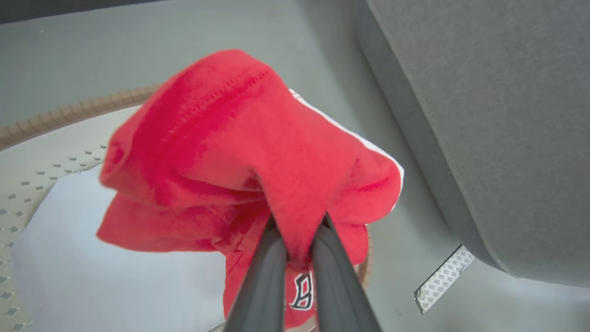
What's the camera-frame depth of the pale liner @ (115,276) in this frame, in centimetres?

Somewhere near 20.4cm.

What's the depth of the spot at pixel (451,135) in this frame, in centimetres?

Somewhere near 30.7cm.

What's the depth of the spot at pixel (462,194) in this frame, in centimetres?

Somewhere near 32.5cm.

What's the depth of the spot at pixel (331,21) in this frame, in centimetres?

Somewhere near 46.1cm.

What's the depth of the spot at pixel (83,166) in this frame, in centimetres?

Somewhere near 20.1cm.

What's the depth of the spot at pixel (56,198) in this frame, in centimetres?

Somewhere near 19.6cm.

